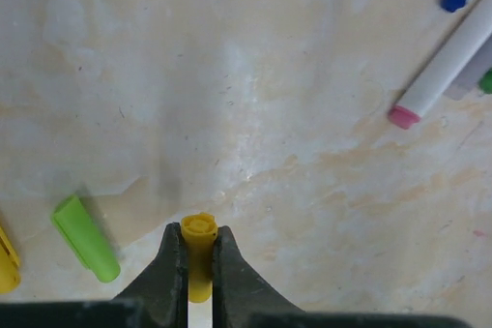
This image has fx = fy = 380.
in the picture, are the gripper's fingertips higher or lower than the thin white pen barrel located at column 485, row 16 lower
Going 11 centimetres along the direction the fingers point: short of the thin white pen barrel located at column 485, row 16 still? nope
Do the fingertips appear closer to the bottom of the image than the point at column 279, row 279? nope
